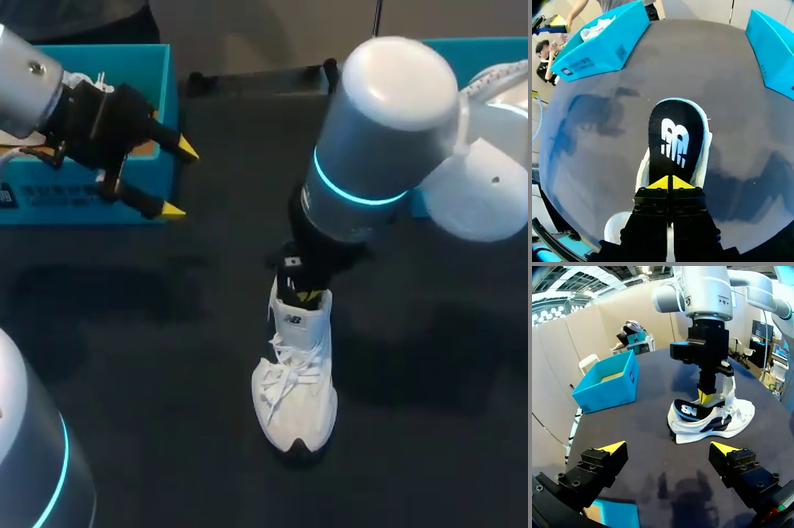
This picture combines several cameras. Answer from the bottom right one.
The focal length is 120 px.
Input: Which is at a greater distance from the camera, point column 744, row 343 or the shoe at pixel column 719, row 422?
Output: Point column 744, row 343, I'd say.
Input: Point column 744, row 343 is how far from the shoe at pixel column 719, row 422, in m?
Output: 2.637 meters or so.
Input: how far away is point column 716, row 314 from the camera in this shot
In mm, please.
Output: The depth is 141 millimeters.
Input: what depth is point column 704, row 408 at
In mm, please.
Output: Roughly 308 millimeters.
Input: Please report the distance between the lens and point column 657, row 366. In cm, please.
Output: Point column 657, row 366 sits about 73.2 centimeters away.
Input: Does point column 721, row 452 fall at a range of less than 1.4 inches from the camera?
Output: No
